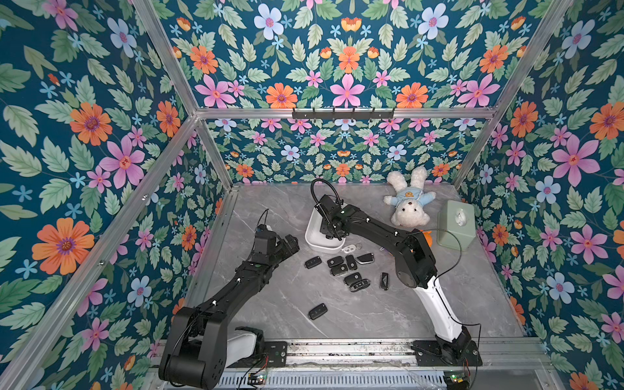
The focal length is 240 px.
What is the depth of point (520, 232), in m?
0.866
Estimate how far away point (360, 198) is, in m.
1.189
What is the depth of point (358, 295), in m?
0.875
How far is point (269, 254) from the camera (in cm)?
70.9
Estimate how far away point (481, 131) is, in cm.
101.6
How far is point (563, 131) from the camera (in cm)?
69.8
